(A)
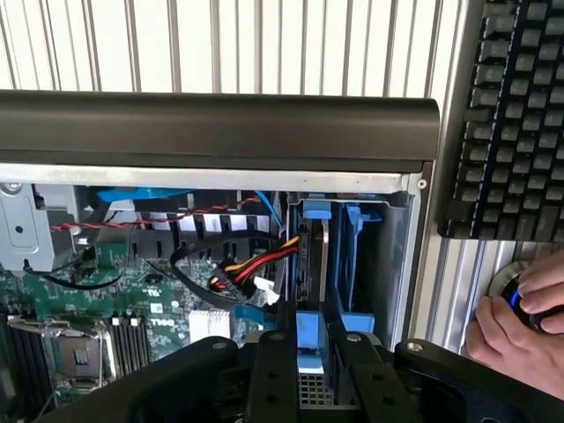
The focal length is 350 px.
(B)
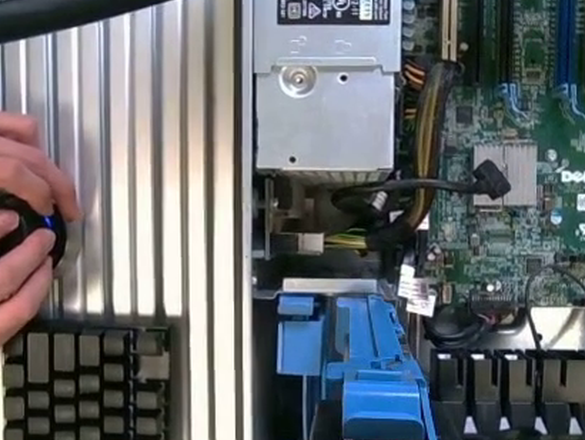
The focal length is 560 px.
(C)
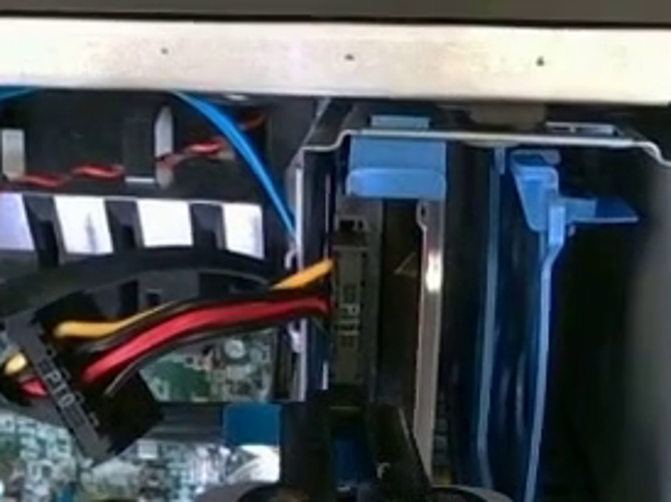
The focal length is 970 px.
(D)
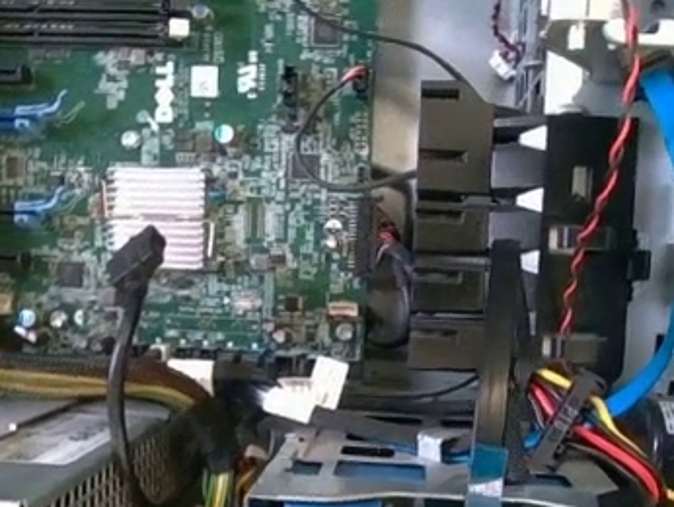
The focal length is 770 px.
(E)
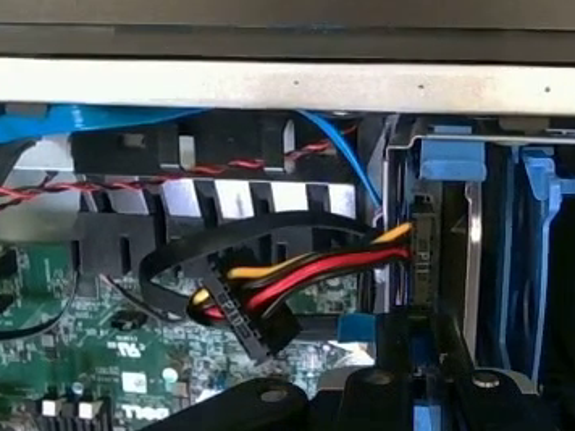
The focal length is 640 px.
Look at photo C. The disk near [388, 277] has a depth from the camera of 173 mm.
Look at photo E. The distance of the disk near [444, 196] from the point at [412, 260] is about 19 mm.
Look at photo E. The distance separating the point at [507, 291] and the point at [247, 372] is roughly 180 mm.
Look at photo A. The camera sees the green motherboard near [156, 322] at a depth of 392 mm.
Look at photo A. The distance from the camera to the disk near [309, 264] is 219 mm.
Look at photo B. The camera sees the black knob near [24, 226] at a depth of 398 mm.
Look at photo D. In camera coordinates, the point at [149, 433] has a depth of 313 mm.
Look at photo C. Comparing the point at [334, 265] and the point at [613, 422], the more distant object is the point at [613, 422].
